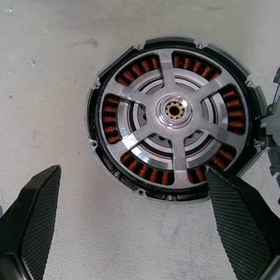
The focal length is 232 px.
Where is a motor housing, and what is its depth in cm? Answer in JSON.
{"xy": [175, 117], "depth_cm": 12.1}
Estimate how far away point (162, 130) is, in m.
0.12
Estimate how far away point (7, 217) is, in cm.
6.9
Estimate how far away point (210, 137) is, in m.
0.12
